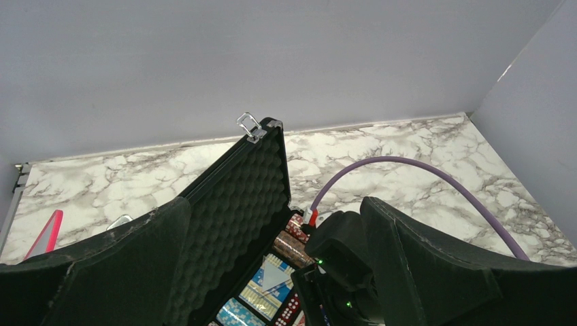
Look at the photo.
[request] The spot at (62, 68) is it farther from camera than the red-edged white board at (46, 234)?
[reply] yes
[request] The spot at (301, 109) is it farther from camera than the spot at (133, 82)?
[reply] yes
[request] The spot at (270, 212) is it farther from camera than the spot at (559, 70)?
[reply] no
[request] The spot at (364, 130) is it farther from camera than the spot at (162, 38)?
[reply] yes
